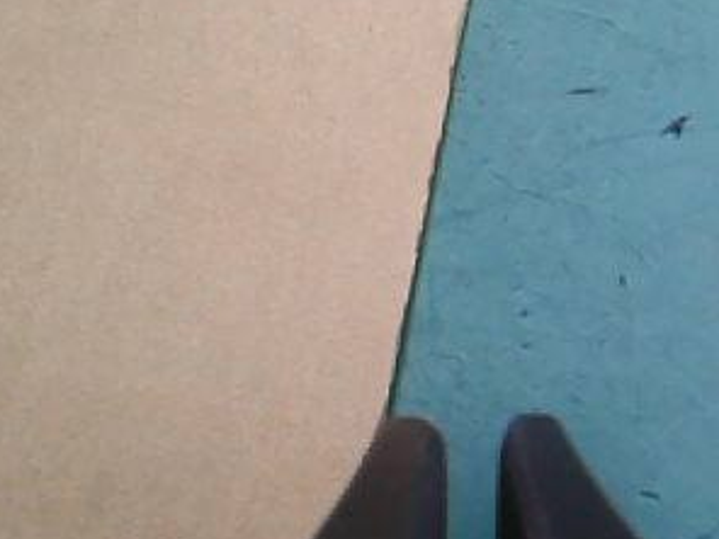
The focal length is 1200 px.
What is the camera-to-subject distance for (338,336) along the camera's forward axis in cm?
22.5

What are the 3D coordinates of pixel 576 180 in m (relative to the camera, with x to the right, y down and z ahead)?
(0.042, -0.017, 0.227)

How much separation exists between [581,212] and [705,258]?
2.5cm

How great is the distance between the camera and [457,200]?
0.229 m

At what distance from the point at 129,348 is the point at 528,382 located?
7.4 cm

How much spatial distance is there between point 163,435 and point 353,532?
13.3 centimetres

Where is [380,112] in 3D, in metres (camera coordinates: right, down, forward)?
(0.004, -0.031, 0.232)

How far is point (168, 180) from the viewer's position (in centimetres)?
23.3

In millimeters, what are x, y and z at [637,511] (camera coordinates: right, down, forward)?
(50, 43, 214)

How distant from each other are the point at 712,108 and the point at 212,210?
98 mm

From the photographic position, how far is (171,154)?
23.4 cm

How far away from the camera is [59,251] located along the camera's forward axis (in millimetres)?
233

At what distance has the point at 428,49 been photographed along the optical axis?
234 mm

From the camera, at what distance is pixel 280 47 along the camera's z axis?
9.31 inches

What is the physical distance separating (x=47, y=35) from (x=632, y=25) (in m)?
0.116

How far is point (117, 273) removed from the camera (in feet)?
0.757

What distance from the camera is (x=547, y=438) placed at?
0.114m
